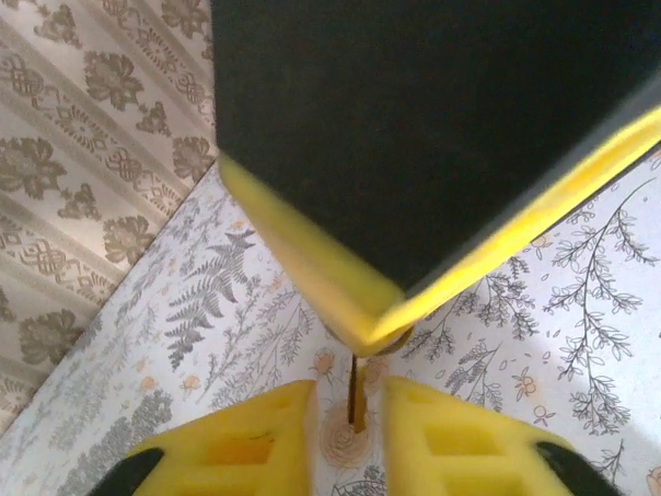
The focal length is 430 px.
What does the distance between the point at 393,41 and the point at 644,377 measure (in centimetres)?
23.3

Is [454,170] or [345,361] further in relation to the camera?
[345,361]

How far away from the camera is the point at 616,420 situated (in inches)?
7.75

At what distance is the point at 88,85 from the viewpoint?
497 mm

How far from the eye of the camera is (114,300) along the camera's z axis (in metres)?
0.523

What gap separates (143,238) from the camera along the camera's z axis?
565 millimetres

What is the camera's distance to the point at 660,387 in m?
0.195

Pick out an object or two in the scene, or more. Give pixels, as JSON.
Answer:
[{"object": "slim dark metal key", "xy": [350, 389]}]

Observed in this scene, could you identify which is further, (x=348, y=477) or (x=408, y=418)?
(x=348, y=477)

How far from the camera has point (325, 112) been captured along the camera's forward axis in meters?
0.045

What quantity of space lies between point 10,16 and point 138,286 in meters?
0.309

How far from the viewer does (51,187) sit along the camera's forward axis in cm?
48.5

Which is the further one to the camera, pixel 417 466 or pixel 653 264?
pixel 653 264

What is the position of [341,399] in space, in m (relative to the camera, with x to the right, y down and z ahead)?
(0.008, 0.100, 0.282)

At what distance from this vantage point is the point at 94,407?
416 millimetres

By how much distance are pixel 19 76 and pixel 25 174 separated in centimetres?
10.3

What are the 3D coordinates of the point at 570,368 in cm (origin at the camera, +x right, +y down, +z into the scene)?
(12.7, 6.3, 22.0)

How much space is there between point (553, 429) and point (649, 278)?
0.098m
